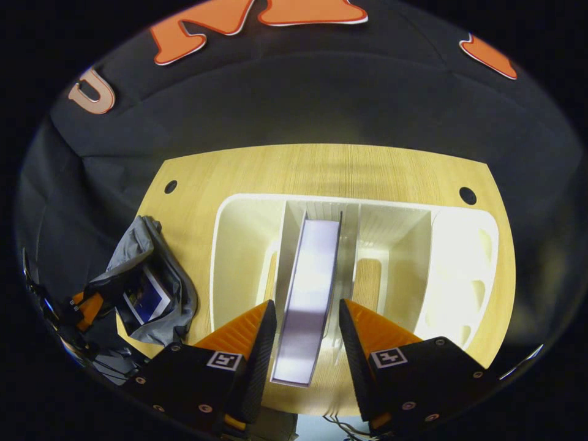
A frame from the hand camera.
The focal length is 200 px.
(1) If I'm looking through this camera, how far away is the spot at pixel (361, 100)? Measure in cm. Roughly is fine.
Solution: 31 centimetres
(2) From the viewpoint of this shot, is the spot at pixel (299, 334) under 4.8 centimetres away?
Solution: no
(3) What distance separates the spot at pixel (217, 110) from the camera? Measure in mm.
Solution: 380 millimetres
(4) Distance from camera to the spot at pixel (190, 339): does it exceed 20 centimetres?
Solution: yes
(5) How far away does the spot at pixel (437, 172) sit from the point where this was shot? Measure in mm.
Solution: 378 millimetres
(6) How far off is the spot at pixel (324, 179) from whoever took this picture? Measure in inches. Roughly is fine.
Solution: 17 inches
